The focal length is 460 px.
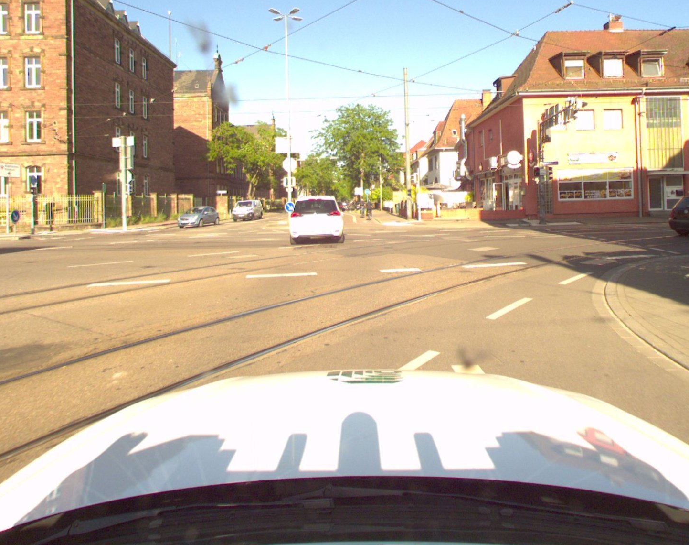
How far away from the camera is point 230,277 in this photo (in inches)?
364

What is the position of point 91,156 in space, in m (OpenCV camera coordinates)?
(-19.29, -8.79, 34.95)

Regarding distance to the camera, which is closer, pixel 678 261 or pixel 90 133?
pixel 678 261

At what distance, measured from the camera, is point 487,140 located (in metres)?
33.9

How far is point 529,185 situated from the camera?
26633mm

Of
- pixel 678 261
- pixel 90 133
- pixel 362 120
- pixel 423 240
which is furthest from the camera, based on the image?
pixel 362 120

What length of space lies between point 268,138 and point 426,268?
63985mm

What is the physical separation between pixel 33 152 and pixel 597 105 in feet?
123

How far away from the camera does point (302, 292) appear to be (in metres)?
7.91

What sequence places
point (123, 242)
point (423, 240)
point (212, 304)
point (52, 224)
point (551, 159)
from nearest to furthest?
point (212, 304), point (423, 240), point (123, 242), point (551, 159), point (52, 224)

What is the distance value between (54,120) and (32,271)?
27102mm

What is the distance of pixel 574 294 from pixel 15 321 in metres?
7.80

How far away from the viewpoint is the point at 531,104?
25947 mm

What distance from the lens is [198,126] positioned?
213 ft

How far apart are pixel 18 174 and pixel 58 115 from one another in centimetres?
494

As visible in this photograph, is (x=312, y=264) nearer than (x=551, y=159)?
Yes

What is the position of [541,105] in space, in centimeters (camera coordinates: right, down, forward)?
(1169, -971, 2588)

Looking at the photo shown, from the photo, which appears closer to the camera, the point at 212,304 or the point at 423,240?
the point at 212,304

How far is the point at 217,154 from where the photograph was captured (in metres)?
62.2

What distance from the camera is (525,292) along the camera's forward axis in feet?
24.2

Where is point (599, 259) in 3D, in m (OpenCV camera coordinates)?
(5.92, -0.31, 10.65)

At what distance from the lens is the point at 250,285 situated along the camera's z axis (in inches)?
335

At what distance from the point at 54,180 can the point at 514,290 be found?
113 feet
